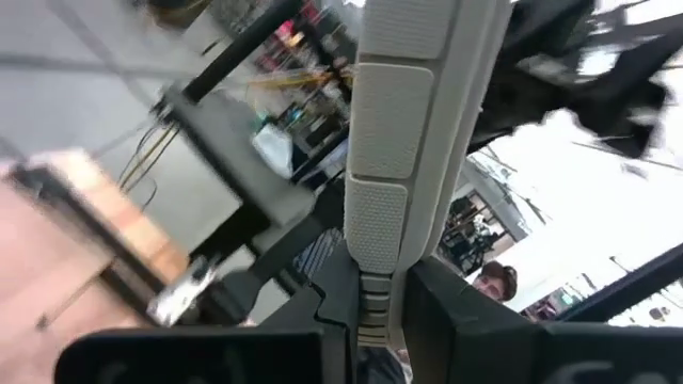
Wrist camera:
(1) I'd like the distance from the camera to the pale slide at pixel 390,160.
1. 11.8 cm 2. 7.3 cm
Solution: 2. 7.3 cm
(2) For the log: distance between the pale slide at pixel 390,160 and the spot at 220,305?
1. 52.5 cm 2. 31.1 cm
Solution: 1. 52.5 cm
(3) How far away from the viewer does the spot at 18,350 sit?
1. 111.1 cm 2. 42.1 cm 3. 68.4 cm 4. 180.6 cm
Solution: 2. 42.1 cm
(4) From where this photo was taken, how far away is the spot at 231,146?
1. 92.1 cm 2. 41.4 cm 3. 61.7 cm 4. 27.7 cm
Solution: 1. 92.1 cm
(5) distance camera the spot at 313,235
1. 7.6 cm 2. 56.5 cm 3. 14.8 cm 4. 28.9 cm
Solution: 2. 56.5 cm
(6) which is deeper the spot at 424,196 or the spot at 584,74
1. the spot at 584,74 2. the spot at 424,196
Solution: 1. the spot at 584,74
